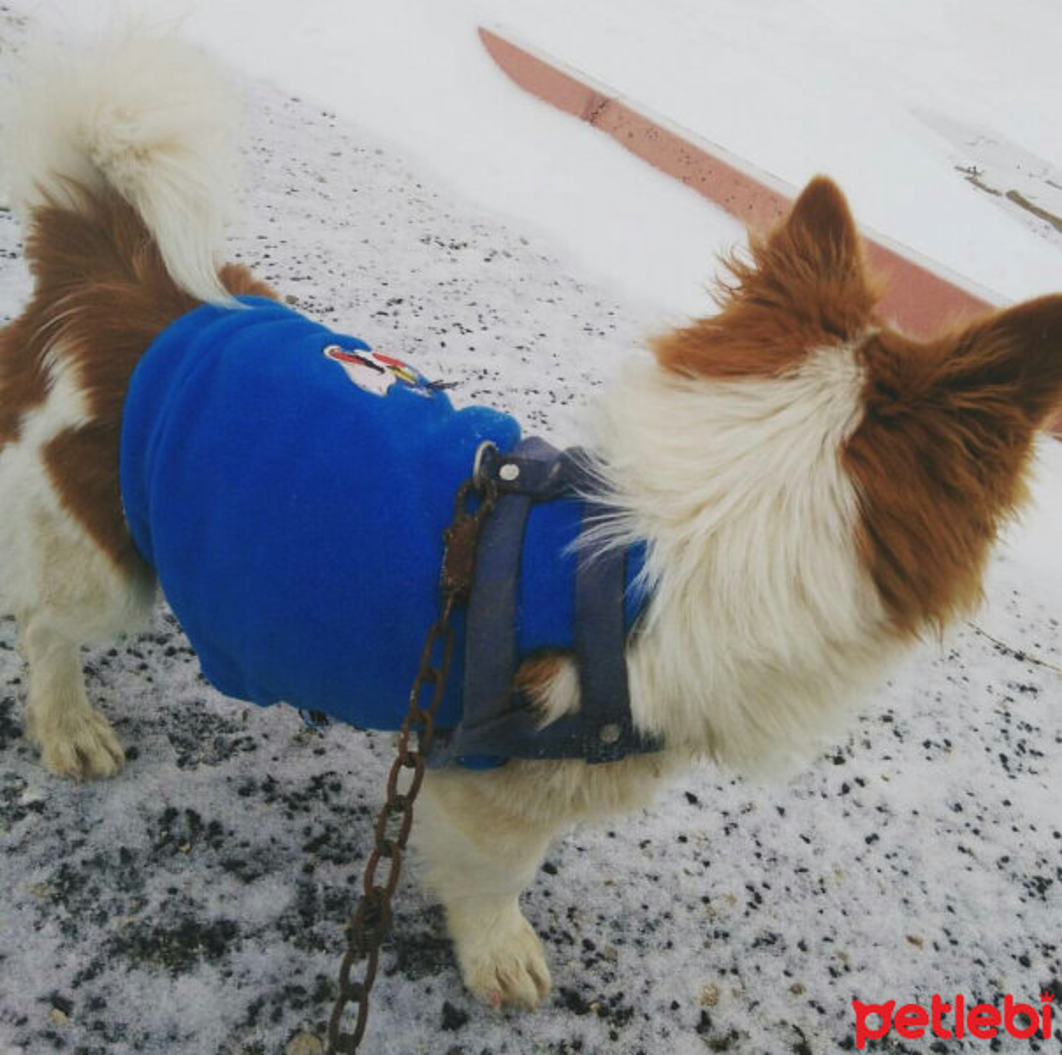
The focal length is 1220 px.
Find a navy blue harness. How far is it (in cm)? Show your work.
Location: (498, 626)
Endpoints: (533, 436), (547, 756)
Span in the image = √((547 - 533)² + (756 - 436)²) = 320 px
True span ≈ 20.0 cm
Depth = focal length × true span / span in the image = 1220 × 20.0 / 320 = 76.2 cm
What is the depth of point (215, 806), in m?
1.05
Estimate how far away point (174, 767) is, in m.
1.07
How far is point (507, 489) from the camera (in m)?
0.80
